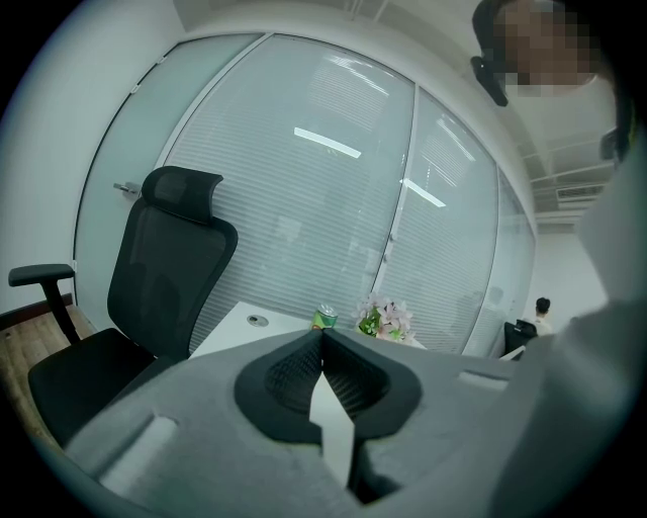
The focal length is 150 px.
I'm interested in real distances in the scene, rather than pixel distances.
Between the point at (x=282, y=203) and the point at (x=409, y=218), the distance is 577 millimetres.
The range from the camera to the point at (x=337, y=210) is 596 millimetres.
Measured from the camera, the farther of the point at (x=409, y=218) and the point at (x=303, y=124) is the point at (x=409, y=218).
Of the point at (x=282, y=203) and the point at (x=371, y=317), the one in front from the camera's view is the point at (x=371, y=317).
